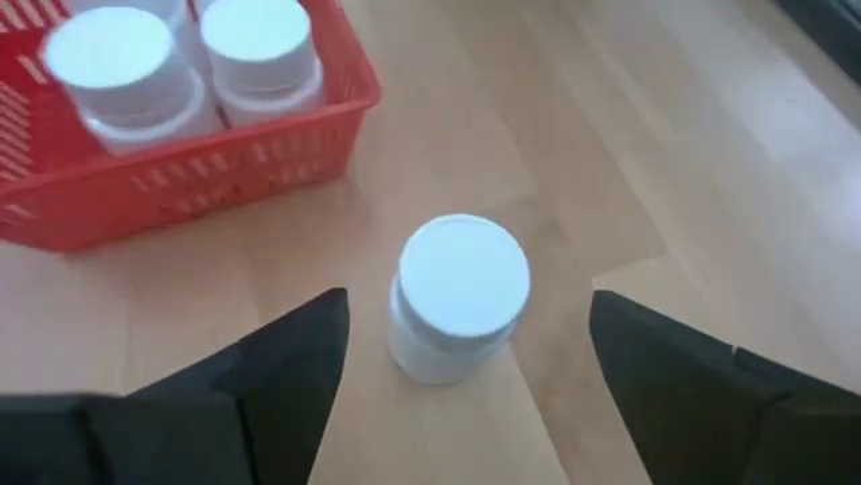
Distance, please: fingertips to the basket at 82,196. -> Approx. 139 millimetres
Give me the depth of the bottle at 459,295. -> Approx. 123 millimetres
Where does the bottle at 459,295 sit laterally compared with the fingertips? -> Left by 2 millimetres
